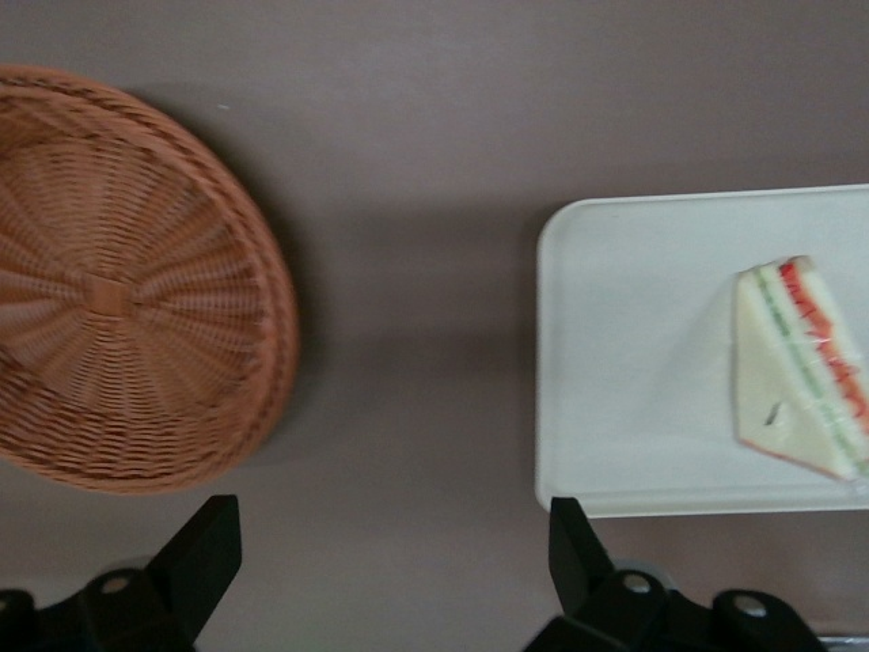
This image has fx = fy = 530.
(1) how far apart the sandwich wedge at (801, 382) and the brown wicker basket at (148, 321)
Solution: My estimate is 19.2 inches.
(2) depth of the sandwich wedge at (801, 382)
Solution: Roughly 15.2 inches from the viewpoint.
